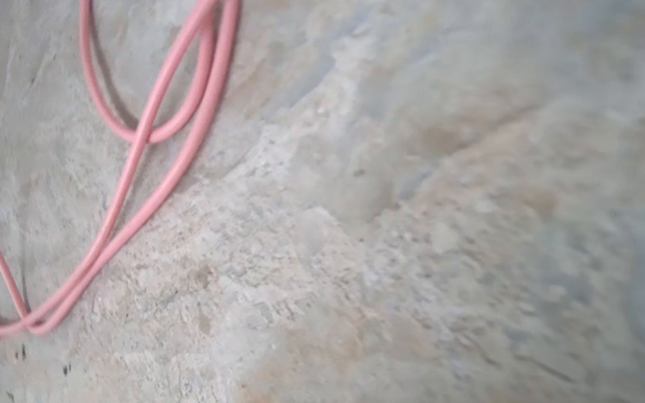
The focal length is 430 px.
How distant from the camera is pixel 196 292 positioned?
0.411ft

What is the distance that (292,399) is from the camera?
0.331 ft

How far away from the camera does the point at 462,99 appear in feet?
0.307

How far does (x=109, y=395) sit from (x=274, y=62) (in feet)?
0.395

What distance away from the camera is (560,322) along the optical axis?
0.078 meters

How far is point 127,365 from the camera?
0.138 m

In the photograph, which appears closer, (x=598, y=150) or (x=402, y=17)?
(x=598, y=150)

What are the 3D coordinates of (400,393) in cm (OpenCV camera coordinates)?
(1.5, 3.7, 8.8)

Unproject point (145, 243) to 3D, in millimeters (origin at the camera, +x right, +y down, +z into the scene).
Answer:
(-62, 14, 143)

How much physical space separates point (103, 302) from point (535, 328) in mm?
141

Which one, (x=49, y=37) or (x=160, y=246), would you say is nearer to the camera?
(x=160, y=246)

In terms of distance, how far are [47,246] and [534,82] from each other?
19.5cm

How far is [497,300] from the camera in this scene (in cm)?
8.3

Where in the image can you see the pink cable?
(170,58)

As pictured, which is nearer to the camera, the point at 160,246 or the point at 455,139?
the point at 455,139

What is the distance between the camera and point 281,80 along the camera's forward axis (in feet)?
0.395

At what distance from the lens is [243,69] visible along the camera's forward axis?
0.424ft

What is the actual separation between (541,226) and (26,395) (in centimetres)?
21.8
